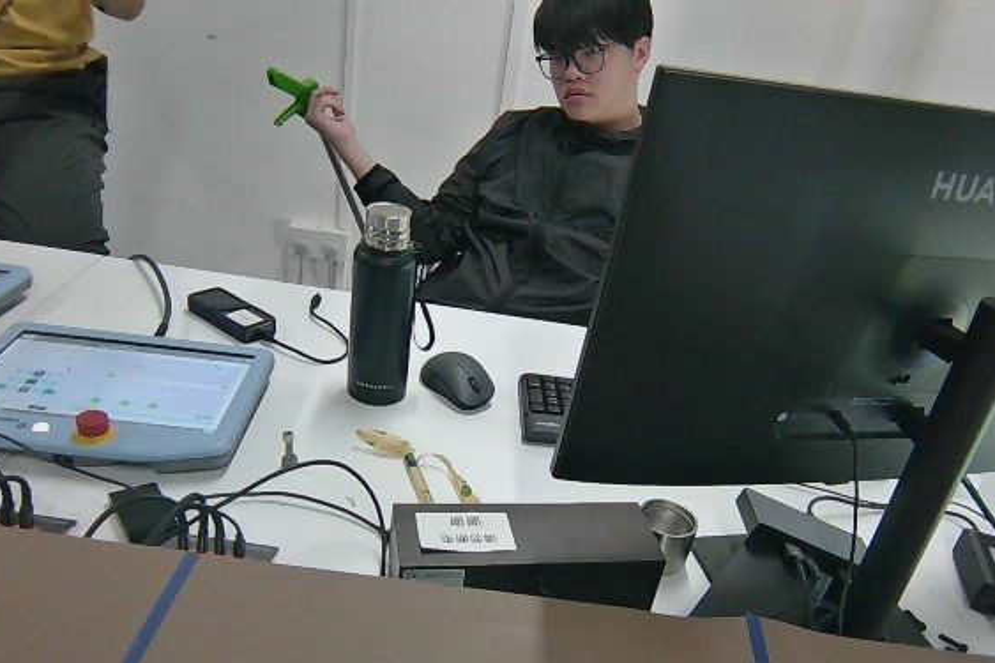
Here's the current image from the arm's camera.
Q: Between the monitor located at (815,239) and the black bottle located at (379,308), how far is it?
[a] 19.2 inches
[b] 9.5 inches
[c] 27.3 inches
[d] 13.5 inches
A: [a] 19.2 inches
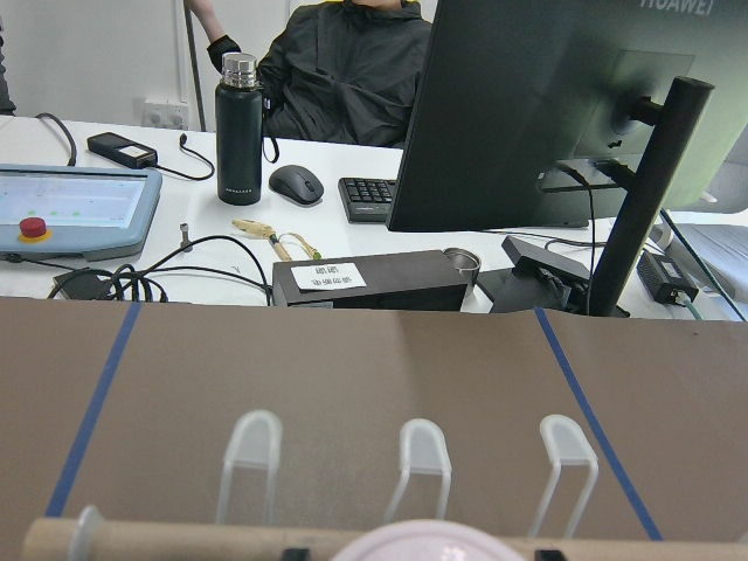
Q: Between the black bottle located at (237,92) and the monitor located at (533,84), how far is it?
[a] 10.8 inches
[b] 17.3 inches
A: [b] 17.3 inches
